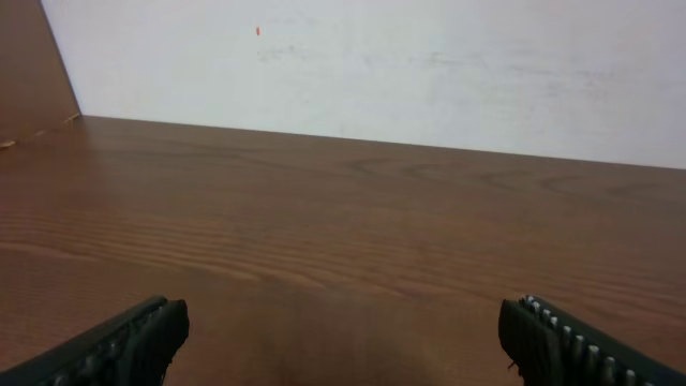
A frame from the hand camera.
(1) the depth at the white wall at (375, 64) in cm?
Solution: 55.5 cm
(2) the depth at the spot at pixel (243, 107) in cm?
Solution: 61.4 cm
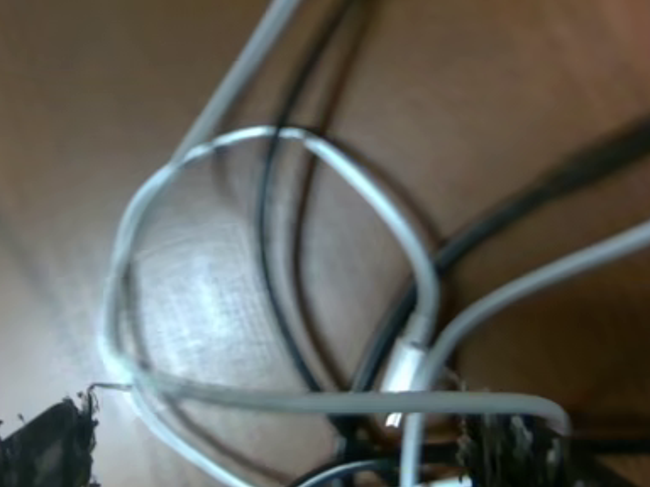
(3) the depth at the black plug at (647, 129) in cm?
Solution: 13.6 cm
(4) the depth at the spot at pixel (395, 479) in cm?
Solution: 15.9 cm
